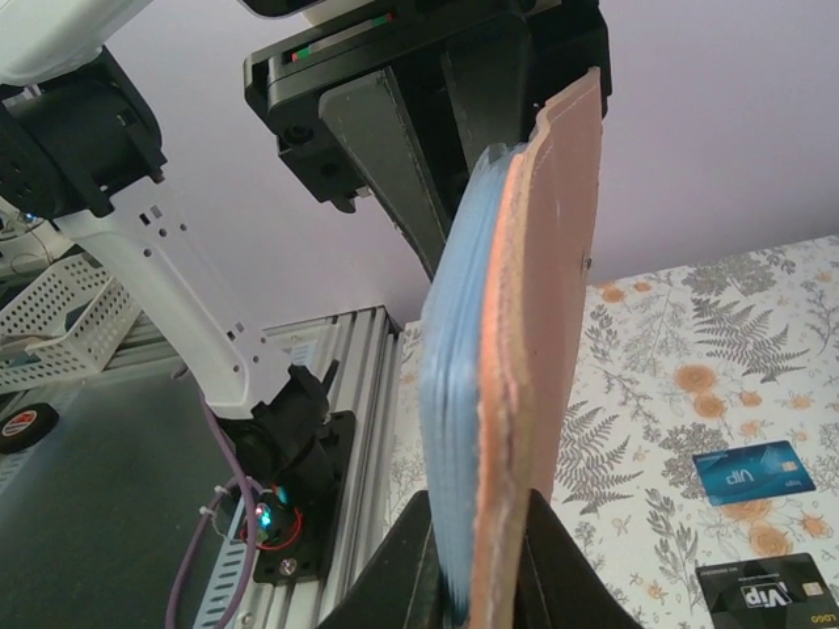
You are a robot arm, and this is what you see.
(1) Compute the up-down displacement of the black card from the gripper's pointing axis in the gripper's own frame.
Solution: Move 28.2 centimeters down.
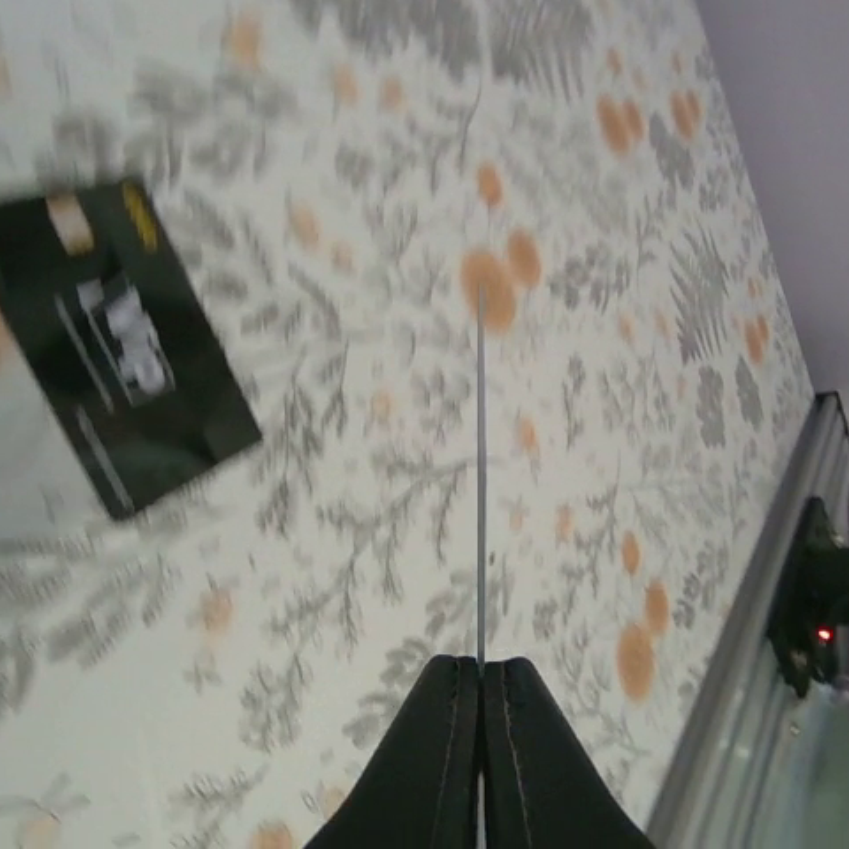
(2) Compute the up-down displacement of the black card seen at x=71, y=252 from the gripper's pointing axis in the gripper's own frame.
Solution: Move 2.9 centimeters up.
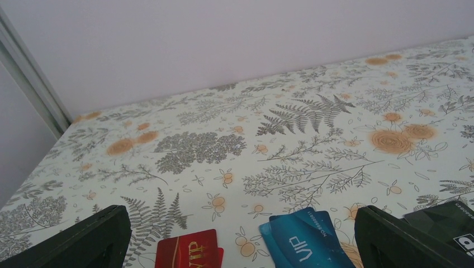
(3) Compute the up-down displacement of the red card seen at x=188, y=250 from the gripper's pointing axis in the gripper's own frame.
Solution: Move 10.8 centimeters down.
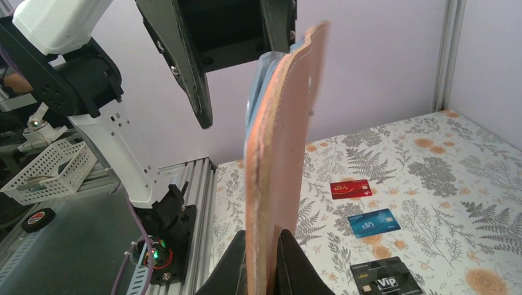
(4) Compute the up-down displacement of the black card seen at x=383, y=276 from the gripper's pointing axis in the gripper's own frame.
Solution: Move 30.0 centimeters down.
